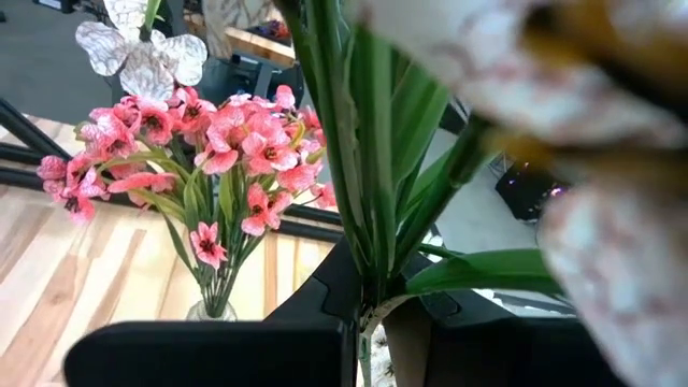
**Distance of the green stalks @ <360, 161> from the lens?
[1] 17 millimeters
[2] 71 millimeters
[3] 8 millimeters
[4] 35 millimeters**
2

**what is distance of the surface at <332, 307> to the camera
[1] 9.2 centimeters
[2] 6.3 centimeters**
2

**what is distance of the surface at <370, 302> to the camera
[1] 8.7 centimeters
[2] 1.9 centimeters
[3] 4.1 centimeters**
1

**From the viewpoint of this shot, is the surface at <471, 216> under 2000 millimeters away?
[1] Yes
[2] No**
2

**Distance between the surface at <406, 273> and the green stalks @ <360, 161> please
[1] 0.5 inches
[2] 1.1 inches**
2

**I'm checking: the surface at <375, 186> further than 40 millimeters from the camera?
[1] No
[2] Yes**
2

